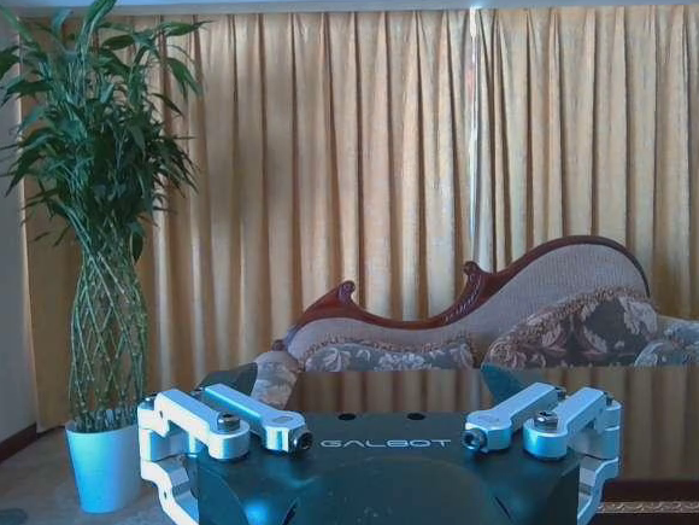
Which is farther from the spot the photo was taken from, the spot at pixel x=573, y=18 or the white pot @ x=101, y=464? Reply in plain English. Checking the spot at pixel x=573, y=18 against the white pot @ x=101, y=464, the farther from the camera turns out to be the spot at pixel x=573, y=18.
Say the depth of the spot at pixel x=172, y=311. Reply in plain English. The spot at pixel x=172, y=311 is at a depth of 2.67 metres.
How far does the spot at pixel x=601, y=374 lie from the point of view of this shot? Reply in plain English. The spot at pixel x=601, y=374 appears at a camera distance of 0.91 metres.
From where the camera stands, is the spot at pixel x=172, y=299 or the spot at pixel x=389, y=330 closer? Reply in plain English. Of the spot at pixel x=172, y=299 and the spot at pixel x=389, y=330, the shallower in depth is the spot at pixel x=389, y=330.
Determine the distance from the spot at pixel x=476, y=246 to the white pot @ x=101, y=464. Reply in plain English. distance from the spot at pixel x=476, y=246 to the white pot @ x=101, y=464 is roughly 2.09 metres
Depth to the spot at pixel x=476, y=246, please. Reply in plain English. From where the picture was taken, the spot at pixel x=476, y=246 is about 2.67 metres away.
